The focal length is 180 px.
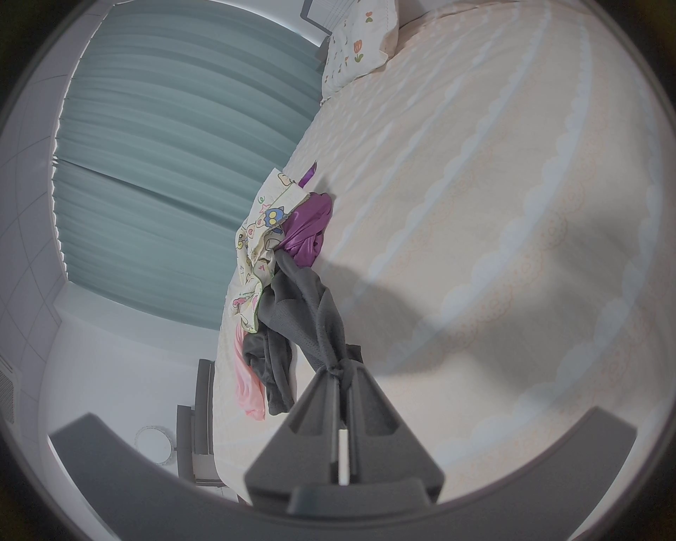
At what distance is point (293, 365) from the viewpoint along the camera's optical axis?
9.45 inches

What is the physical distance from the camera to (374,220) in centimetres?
19.7

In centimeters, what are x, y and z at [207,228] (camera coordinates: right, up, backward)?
(-117.2, 38.3, -141.0)

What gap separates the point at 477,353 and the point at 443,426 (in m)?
0.051

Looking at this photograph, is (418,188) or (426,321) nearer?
(426,321)

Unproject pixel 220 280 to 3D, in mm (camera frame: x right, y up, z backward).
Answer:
(-1295, -110, -1810)

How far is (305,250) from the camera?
11.01 inches

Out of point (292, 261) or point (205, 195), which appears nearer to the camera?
point (292, 261)

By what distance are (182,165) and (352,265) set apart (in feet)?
5.476

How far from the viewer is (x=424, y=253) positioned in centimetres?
13.5

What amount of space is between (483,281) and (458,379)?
62 mm

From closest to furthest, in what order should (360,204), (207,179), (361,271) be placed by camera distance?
1. (361,271)
2. (360,204)
3. (207,179)

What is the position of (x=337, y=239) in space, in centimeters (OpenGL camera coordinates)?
(0.0, 4.2, -24.7)

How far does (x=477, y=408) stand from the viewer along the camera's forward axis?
7.2 cm

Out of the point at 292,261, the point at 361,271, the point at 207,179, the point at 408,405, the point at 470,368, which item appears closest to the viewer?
the point at 470,368

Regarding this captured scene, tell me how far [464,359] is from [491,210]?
0.098 meters

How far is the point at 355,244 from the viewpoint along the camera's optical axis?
8.37 inches

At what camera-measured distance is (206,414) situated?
144.1cm

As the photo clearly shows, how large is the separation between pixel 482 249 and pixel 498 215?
0.087 ft

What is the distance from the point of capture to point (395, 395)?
116 millimetres

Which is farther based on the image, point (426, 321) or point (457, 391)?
point (426, 321)

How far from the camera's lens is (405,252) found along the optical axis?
0.151 meters

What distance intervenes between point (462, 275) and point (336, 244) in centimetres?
16.9
